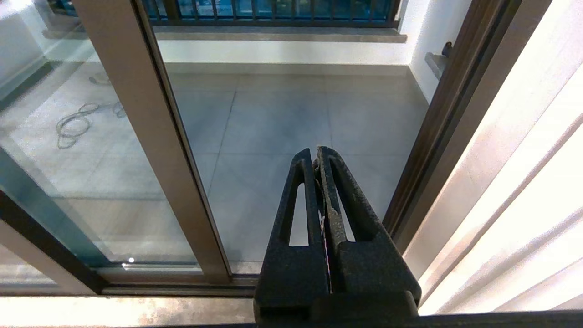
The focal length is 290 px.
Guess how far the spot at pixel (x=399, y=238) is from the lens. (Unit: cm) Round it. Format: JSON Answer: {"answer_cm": 81}
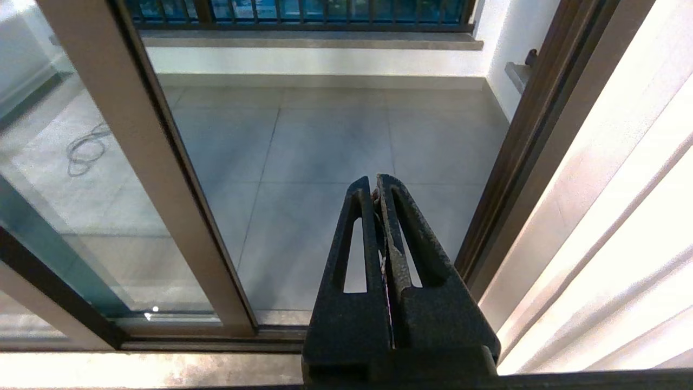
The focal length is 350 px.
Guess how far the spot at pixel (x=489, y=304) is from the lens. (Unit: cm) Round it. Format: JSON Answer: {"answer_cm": 80}
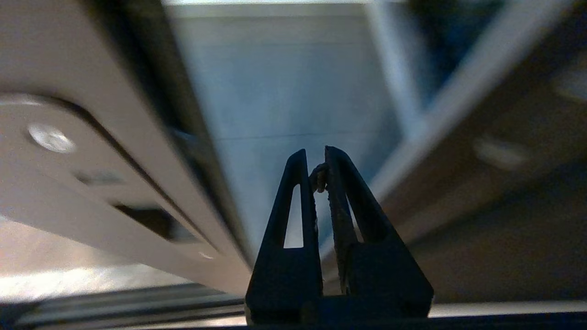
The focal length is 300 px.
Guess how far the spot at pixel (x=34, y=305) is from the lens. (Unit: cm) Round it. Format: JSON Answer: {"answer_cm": 105}
